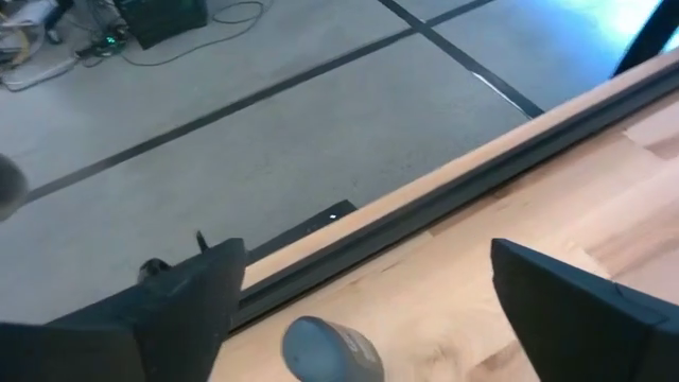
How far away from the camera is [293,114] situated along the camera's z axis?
1.771 metres

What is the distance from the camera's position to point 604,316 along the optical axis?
0.218 ft

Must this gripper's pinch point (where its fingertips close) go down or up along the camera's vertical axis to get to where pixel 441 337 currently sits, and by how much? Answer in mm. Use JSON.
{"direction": "down", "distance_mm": 77}

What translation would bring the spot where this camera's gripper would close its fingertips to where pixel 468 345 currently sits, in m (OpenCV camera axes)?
(0.073, 0.079, 0.113)

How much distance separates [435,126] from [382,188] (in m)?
0.413

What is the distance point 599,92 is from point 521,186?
0.136m

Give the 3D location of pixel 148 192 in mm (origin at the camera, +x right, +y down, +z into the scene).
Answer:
(-910, -8, 1604)

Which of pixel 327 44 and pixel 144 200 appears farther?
pixel 327 44

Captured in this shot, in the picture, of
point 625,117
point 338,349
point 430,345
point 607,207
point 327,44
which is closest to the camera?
point 338,349

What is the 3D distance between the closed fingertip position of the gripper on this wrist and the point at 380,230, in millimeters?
153

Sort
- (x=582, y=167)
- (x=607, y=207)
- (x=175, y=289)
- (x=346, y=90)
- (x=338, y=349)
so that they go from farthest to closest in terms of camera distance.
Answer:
(x=346, y=90)
(x=582, y=167)
(x=607, y=207)
(x=338, y=349)
(x=175, y=289)

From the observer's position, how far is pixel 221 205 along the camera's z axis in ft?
4.908

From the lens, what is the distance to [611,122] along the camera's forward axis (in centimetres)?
30.9

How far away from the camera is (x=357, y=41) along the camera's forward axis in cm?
205.4

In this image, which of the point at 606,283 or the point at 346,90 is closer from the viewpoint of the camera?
the point at 606,283

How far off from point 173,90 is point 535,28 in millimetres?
2115

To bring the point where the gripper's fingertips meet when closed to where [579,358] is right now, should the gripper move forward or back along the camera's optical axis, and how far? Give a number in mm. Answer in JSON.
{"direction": "back", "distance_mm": 37}

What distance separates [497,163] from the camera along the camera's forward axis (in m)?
0.284

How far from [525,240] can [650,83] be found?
20.9 centimetres

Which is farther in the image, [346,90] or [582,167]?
[346,90]

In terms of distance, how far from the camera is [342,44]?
207.0cm

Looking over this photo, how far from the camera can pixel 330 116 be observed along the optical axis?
5.634 ft

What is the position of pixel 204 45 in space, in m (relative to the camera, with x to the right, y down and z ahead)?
(-0.930, -1.010, 2.309)

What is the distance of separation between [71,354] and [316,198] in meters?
1.394

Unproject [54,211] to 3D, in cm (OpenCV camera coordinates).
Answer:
(-136.7, 8.3, 161.8)

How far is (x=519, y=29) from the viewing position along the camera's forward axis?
190.1cm
